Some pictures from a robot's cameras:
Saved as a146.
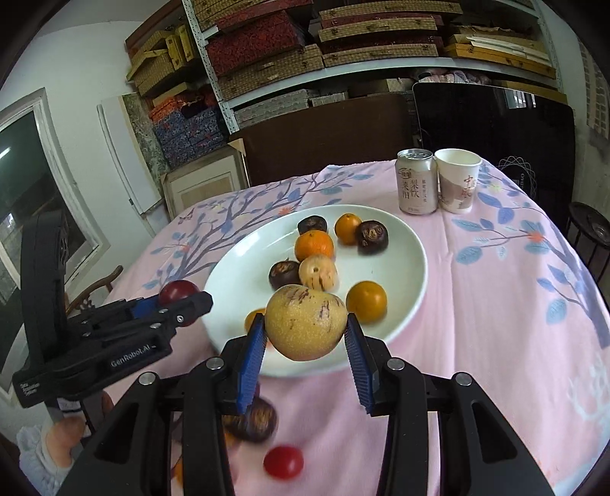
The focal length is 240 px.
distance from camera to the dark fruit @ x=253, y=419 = 14.5 centimetres
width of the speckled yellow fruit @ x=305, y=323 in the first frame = 3.8 centimetres
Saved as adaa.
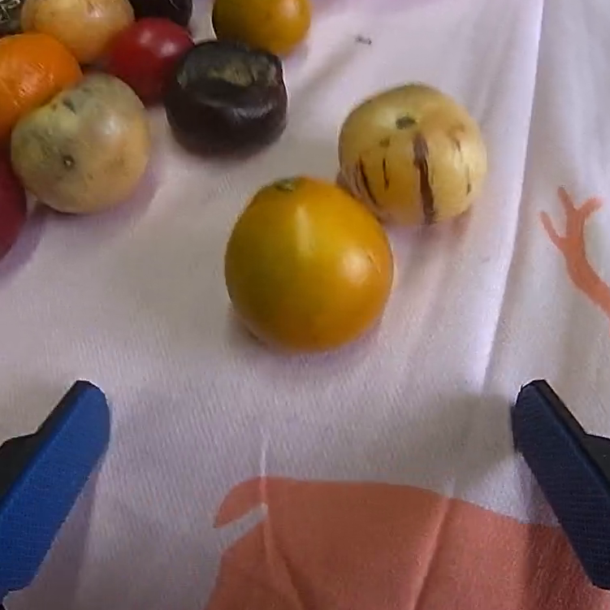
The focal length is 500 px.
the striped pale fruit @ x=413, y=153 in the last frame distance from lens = 11.7 centimetres
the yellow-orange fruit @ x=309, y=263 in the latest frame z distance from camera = 9.9 centimetres
